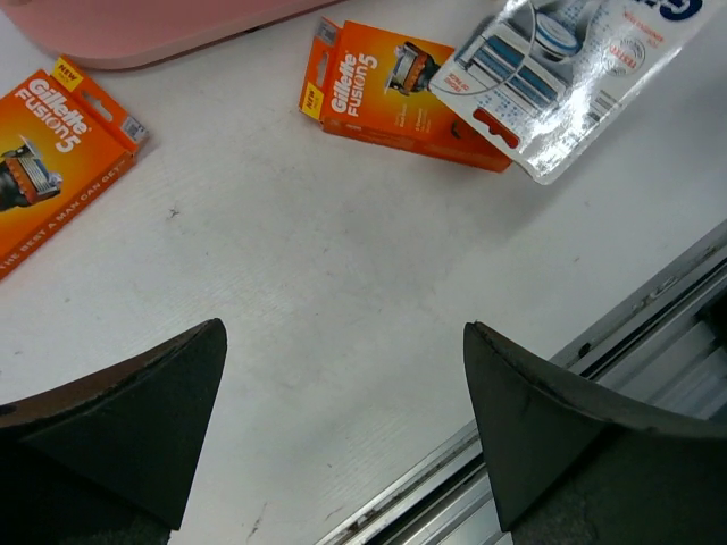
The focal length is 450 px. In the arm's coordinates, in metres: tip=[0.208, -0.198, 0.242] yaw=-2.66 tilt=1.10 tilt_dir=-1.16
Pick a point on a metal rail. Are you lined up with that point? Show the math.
Metal rail: pixel (636, 341)
Where the gripper would land if it went straight down: (318, 355)
Gap right in the image ≈ 0.295 m
Gap up in the image ≈ 0.018 m
Image right, in the arm's axes = (cos(yaw), sin(yaw)) = (cos(-2.66), sin(-2.66)) = (-0.886, -0.463)
Image up, in the arm's axes = (-sin(yaw), cos(yaw)) = (0.463, -0.886)
Move = gap right · image right + gap up · image up = 0.295 · (-0.886, -0.463) + 0.018 · (0.463, -0.886) = (-0.253, -0.153) m
New position = tip + move = (0.208, -0.198) + (-0.253, -0.153) = (-0.045, -0.351) m
Length of the move = √((-0.253)² + (-0.153)²) = 0.296 m
Lined up (within 0.02 m)? 0.296 ≥ 0.02, so no
